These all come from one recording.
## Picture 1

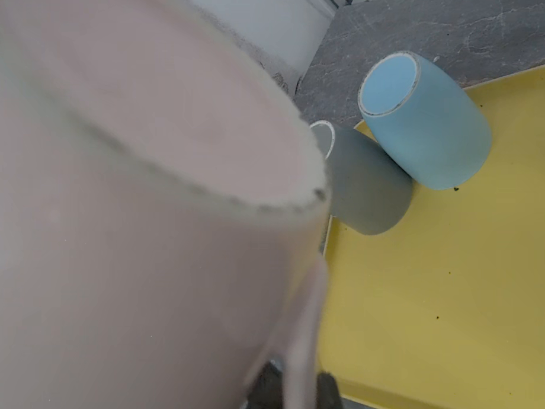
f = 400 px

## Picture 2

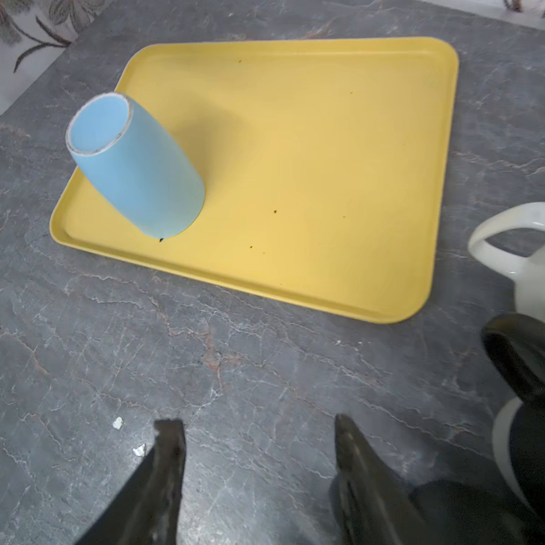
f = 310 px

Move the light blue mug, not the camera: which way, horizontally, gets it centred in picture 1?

left

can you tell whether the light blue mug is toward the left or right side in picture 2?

left

